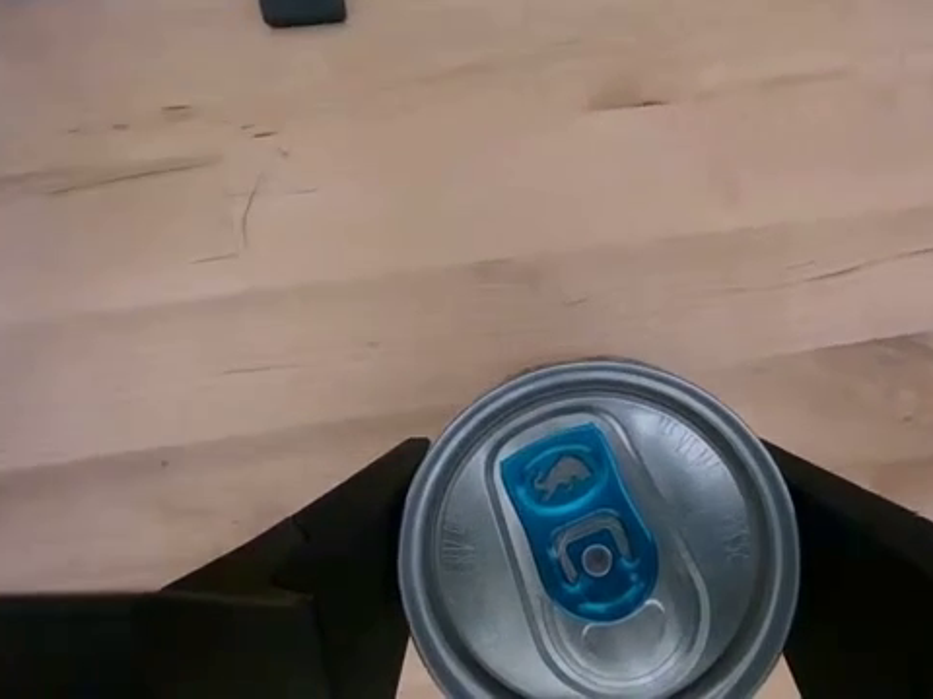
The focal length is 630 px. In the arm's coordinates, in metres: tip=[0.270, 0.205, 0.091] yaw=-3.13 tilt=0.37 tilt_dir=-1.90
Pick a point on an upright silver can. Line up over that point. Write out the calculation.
Upright silver can: pixel (595, 529)
Going straight down, the gripper lands at: (589, 459)
Error right in the image ≈ -0.007 m
Error up in the image ≈ -0.003 m
Image right, in the arm's axes = (cos(yaw), sin(yaw)) = (cos(-3.13), sin(-3.13)) = (-1.000, -0.012)
Image up, in the arm's axes = (-sin(yaw), cos(yaw)) = (0.012, -1.000)
Move = error right · image right + error up · image up = -0.007 · (-1.000, -0.012) + (-0.003) · (0.012, -1.000) = (0.007, 0.003) m
New position = tip + move = (0.270, 0.205) + (0.007, 0.003) = (0.277, 0.208) m
Length of the move = √(0.007² + 0.003²) = 0.008 m
Lined up to begin with (within 0.02 m)? 0.008 < 0.02, so yes
